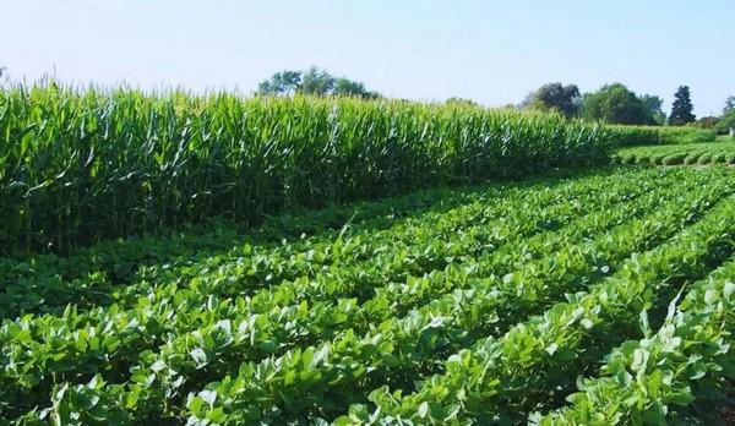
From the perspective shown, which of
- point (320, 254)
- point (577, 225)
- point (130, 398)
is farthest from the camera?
point (577, 225)

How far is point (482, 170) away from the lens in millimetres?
14820

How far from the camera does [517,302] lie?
13.3 feet

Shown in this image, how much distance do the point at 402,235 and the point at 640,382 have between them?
3.94 metres

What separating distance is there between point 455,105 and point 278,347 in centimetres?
1387

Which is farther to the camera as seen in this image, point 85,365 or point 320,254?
point 320,254

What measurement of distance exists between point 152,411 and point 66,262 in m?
2.85

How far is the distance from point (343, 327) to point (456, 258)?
7.51 feet

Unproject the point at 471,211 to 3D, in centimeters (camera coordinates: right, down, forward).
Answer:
(123, -2, 813)

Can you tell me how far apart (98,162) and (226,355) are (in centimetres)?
425

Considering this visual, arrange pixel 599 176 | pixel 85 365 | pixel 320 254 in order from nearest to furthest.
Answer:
pixel 85 365 < pixel 320 254 < pixel 599 176

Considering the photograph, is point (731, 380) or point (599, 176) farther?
point (599, 176)

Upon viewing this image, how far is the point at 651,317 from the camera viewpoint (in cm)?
438

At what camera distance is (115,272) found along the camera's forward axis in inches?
210

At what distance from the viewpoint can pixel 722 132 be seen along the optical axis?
75.1 m

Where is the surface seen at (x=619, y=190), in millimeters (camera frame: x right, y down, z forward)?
(4200, -378, 11398)

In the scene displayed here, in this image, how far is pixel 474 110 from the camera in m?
16.3

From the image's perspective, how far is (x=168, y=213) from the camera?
766 centimetres

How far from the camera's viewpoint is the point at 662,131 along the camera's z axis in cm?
4700

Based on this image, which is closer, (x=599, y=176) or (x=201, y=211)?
(x=201, y=211)

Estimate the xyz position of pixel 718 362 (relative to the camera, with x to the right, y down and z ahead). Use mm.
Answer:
(1662, 711, 3236)

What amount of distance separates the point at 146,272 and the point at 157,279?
233mm

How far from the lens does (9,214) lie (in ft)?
20.0
